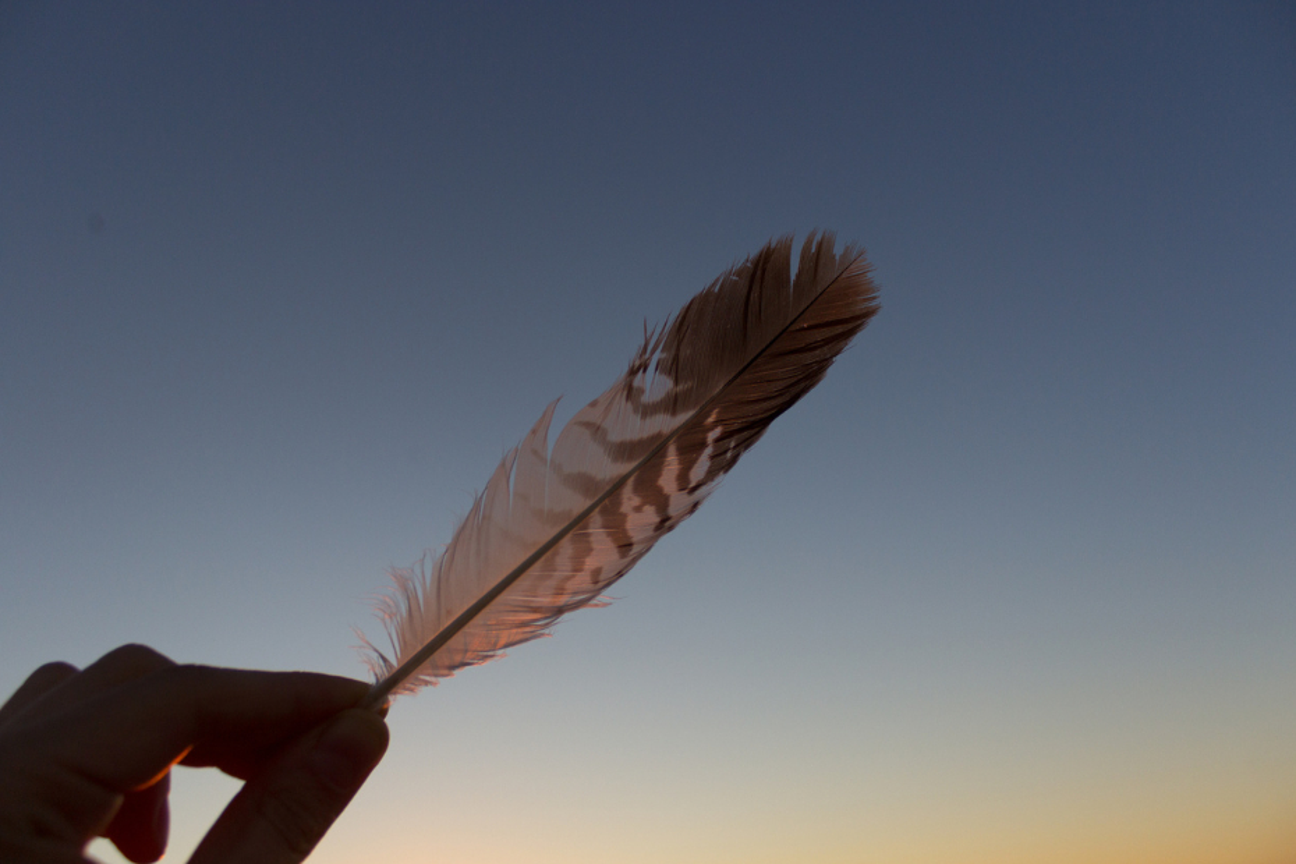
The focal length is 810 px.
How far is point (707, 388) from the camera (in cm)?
18.2
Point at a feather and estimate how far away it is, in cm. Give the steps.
Location: (625, 463)
Edges: (369, 693), (859, 250)
Size in pixels = √((859 − 369)² + (693 − 250)²) = 661 px
True size ≈ 14.5 cm
Depth = focal length × true size / size in pixels = 810 × 14.5 / 661 = 17.8 cm
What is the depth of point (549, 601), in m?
0.17
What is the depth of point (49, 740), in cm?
9.8
